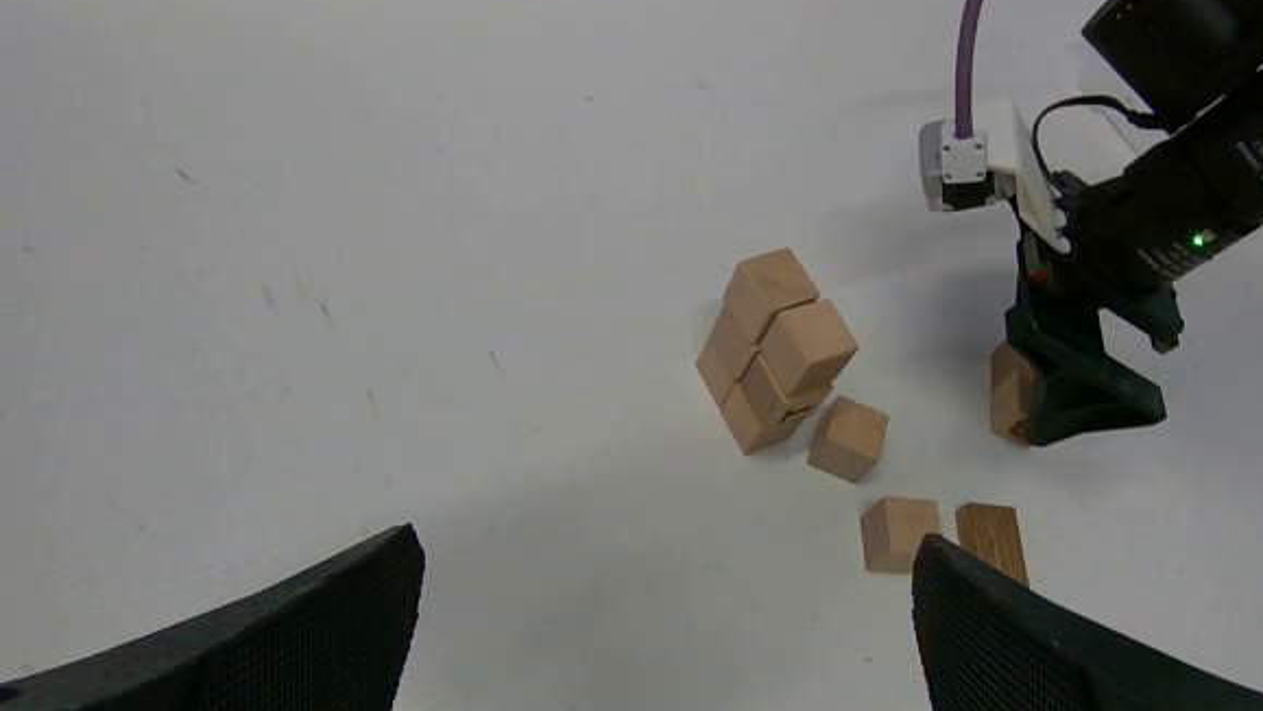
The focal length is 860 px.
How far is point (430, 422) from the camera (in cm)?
41.9
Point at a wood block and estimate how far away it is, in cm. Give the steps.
Location: (851, 437)
Endpoints: (835, 476), (863, 407)
Size in pixels = √((863 - 835)² + (476 - 407)²) = 74 px
Real size ≈ 4.0 cm
Distance = focal length · real size / size in pixels = 860 · 4.0 / 74 = 46.5 cm
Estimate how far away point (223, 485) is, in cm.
38.0
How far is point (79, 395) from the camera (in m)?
0.381
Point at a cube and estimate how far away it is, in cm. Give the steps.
Location: (808, 345)
Endpoints: (771, 368), (845, 325)
Size in pixels = √((845 - 771)² + (368 - 325)²) = 86 px
Real size ≈ 3.9 cm
Distance = focal length · real size / size in pixels = 860 · 3.9 / 86 = 39.0 cm
